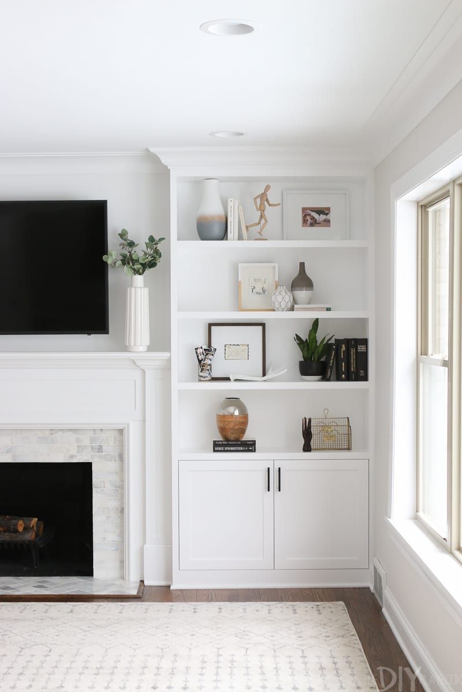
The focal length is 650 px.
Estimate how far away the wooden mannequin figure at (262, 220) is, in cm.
384.4
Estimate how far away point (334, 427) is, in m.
3.90
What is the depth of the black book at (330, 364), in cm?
382.6
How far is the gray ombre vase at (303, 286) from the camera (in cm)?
382.2
